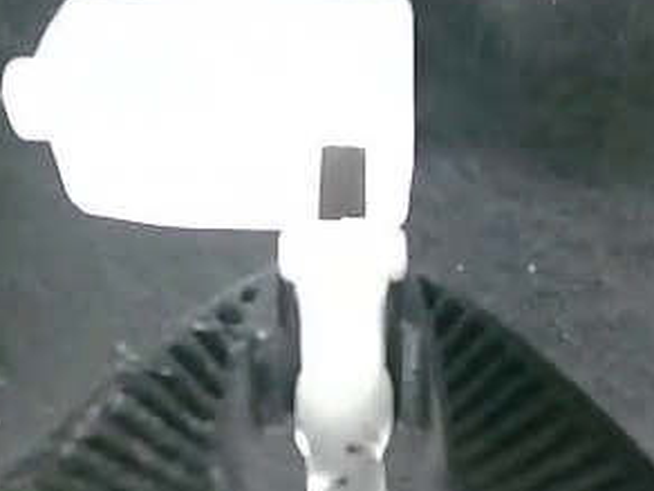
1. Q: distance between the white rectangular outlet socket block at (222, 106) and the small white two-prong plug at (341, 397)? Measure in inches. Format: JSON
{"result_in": 1.6}
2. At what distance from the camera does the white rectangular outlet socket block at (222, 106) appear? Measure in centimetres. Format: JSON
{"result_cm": 13.3}
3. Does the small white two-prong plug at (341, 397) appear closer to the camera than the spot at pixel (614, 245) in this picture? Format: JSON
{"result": true}
